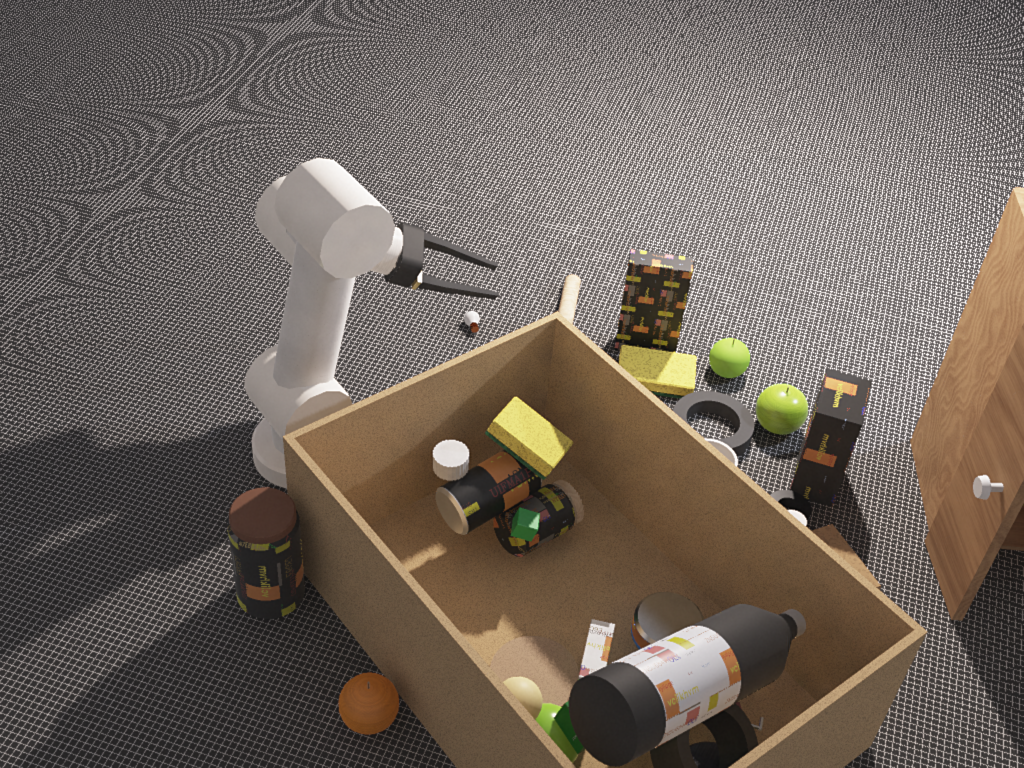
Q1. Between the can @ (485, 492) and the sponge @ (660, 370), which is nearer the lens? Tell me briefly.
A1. The can is nearer.

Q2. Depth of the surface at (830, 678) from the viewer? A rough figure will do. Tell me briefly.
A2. It's roughly 1.4 m from the lens.

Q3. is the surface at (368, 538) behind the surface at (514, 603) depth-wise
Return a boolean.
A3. false

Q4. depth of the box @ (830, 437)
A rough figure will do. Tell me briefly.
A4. Around 1.6 m.

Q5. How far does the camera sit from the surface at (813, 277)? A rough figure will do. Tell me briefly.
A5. Somewhere near 2.1 m.

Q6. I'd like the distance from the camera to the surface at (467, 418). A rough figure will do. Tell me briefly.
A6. It's about 1.6 m away.

